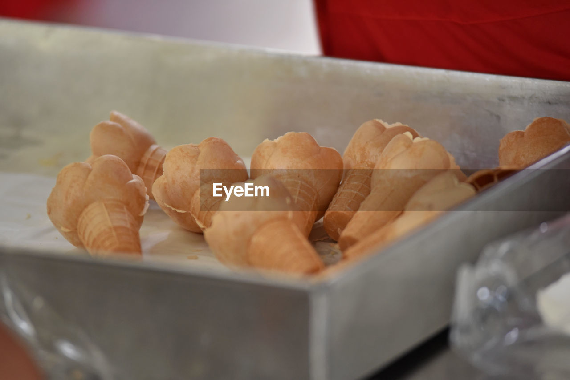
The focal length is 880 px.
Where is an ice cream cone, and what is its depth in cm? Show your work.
Pixel: (416, 212)
Opposite edges: (344, 258), (464, 182)
Size in the image = √((464 - 344)² + (258 - 182)²) = 142 px
Physical size ≈ 9.5 cm
Distance from the camera = focal length × physical size / size in the image = 880 × 9.5 / 142 = 58.9 cm
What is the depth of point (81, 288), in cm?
50.9
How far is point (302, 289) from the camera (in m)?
0.473
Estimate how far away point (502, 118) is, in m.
0.807
